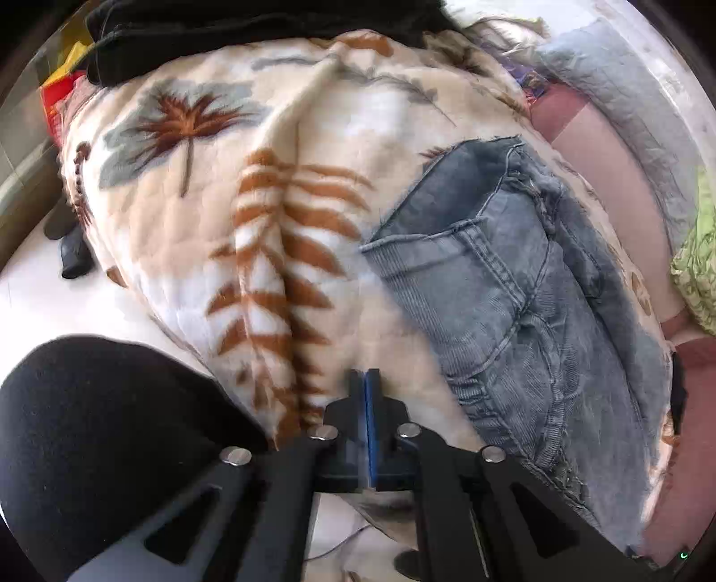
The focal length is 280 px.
(1) How far does the spot at [185, 133] lie from the point of view of this shot? No need to be exact. Tell me briefly.
Solution: Looks like 13 centimeters.
(2) The spot at [444, 211] — depth? No need to be exact. Tell me briefly.
Solution: About 15 centimeters.
(3) Am I right that the spot at [501, 248] is closer to the camera than the spot at [189, 307], or not?
Solution: no
(4) quick check: the spot at [347, 403] or the spot at [428, 353] closer to cam? Tell me briefly.
Solution: I'd say the spot at [347, 403].
(5) If you stretched a string from the spot at [185, 133] straight to the spot at [428, 353], how long would it be? No need to be exact. Tell me briefly.
Solution: About 20 centimeters.
(6) What's the range from the camera to the spot at [441, 498]? No need to be exact. Tell me briefly.
Solution: Roughly 5 centimeters.
(7) Calculate the distance from the spot at [189, 307] to the spot at [501, 248]. No need to be exact. Tell me briefly.
Solution: Close to 18 centimeters.
(8) Find the real distance, not the image one, between the spot at [444, 211] and the spot at [441, 498]. No need to be exact. Tell me briefly.
Solution: Around 15 centimeters, point to point.
